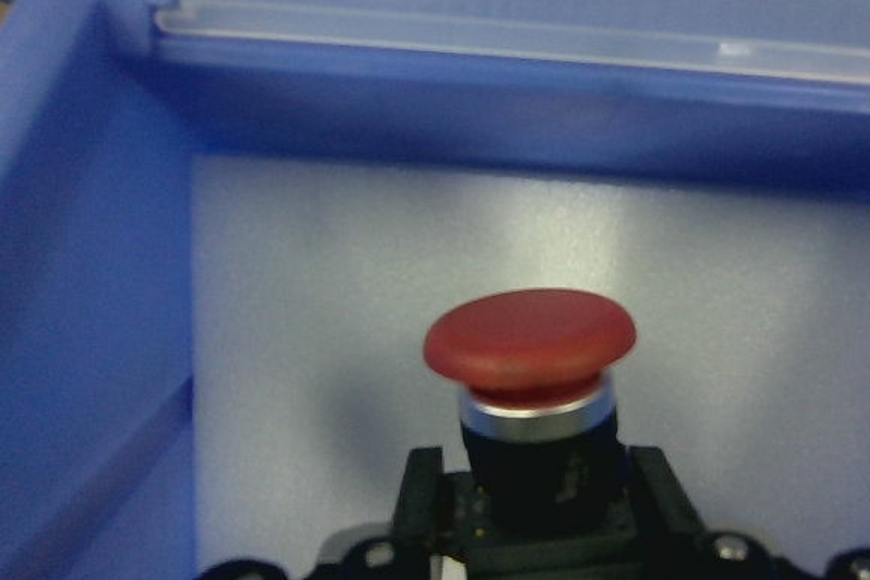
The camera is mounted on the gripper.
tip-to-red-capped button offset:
left: 0.4 cm; up: 4.0 cm; back: 2.4 cm
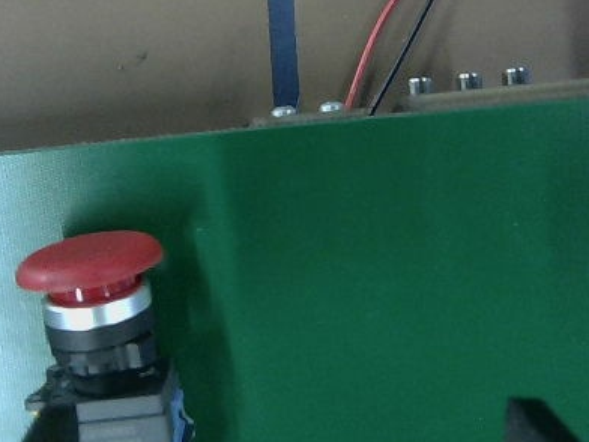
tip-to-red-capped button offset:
left: 5.1 cm; up: 2.6 cm; forward: 3.3 cm
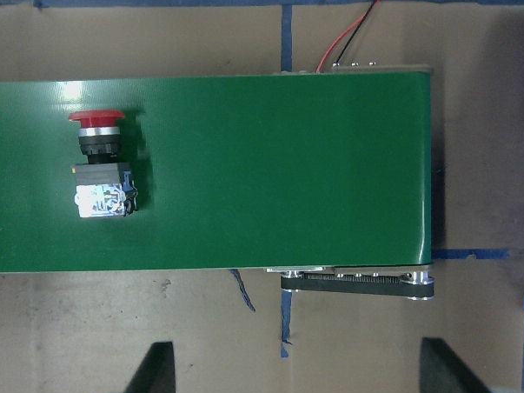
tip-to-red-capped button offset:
left: 13.3 cm; up: 10.6 cm; forward: 15.6 cm
